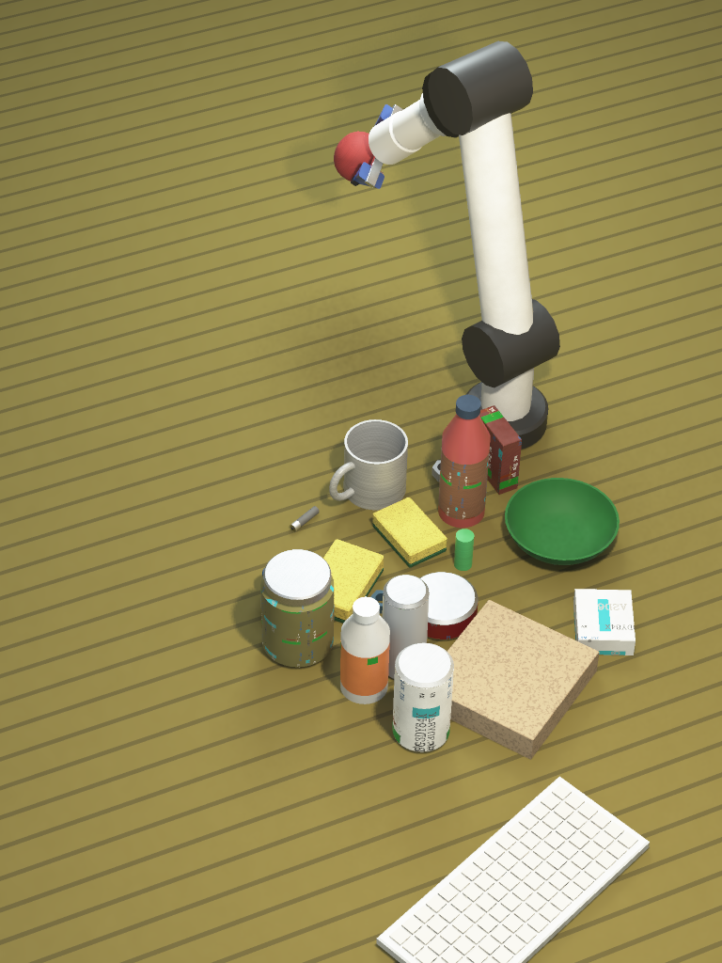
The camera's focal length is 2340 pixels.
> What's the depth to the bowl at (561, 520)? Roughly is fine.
Looks like 2.9 m.
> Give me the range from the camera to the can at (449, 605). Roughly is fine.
It's about 2.8 m away.
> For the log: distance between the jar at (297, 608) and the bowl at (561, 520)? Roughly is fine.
Close to 0.4 m.
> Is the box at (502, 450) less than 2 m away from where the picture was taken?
nope
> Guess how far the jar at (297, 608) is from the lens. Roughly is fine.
Looks like 2.7 m.
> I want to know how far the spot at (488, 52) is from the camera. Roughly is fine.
The depth is 2.8 m.
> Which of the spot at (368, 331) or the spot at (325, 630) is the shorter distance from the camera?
That would be the spot at (325, 630).
